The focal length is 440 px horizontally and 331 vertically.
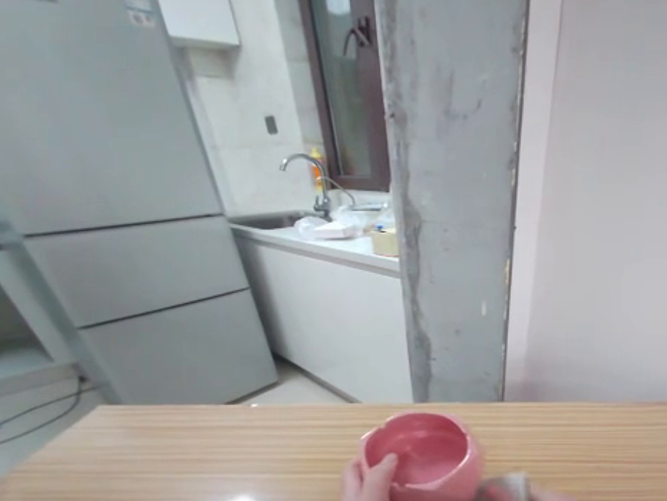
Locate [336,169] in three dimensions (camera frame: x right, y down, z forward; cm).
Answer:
(3.8, -46.2, 224.9)

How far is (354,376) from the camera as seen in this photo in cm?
148.9

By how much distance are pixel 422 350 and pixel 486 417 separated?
0.420 m

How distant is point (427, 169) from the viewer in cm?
75.4

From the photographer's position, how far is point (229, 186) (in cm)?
265.6

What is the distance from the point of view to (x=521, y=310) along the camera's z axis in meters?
0.726

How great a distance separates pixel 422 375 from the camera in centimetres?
94.5

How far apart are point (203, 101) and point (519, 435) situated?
2.604 metres

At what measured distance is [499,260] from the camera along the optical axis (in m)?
0.660

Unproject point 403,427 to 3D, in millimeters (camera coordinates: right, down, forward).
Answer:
(59, 205, 358)

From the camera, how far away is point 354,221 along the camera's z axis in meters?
1.444

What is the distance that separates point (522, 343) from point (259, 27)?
2.088 m

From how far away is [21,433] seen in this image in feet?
6.374

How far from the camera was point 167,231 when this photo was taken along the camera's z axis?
1560 millimetres

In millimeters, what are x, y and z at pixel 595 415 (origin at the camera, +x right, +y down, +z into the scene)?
(333, 271, 469)
